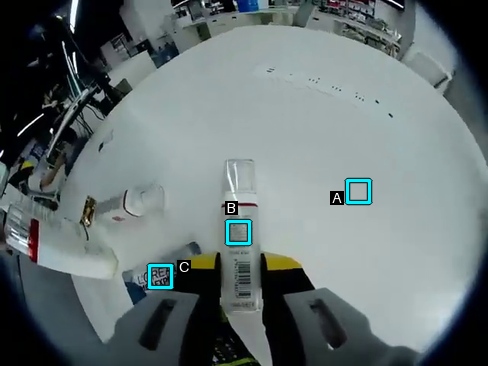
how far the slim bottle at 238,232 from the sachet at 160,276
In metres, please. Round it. 0.10
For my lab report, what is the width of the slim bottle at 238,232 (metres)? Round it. 0.03
